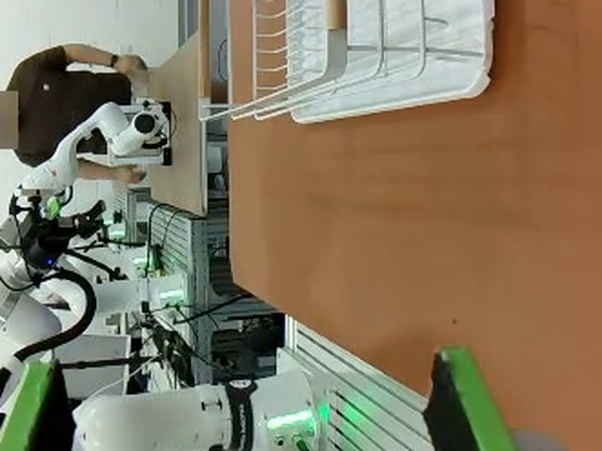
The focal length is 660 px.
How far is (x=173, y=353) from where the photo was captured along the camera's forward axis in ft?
6.697

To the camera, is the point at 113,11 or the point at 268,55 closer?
the point at 268,55

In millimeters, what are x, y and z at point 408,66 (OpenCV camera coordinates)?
(107, -156, 630)

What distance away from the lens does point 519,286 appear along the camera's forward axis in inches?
19.63

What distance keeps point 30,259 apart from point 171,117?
0.985 m

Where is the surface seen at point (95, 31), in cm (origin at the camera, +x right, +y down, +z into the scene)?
(-115.2, -109.4, 348.2)

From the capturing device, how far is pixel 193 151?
5.893 ft

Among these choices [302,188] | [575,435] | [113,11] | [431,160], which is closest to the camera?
[575,435]

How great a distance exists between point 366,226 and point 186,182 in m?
1.213

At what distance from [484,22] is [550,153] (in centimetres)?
11.7

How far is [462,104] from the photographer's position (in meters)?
0.562

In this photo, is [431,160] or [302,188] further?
[302,188]

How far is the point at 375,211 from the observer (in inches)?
28.87

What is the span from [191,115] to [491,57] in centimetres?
139.6

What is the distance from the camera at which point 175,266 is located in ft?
6.781

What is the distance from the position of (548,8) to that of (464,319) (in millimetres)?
274

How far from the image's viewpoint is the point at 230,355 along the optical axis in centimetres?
193.9

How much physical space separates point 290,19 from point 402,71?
0.350m

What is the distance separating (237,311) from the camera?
1.873 meters

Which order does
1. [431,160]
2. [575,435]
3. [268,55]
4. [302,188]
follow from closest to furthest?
[575,435], [431,160], [302,188], [268,55]

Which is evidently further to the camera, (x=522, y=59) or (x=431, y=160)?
(x=431, y=160)

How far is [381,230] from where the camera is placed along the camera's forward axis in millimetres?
722

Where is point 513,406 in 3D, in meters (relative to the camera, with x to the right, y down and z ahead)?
(0.172, 0.145, 0.499)
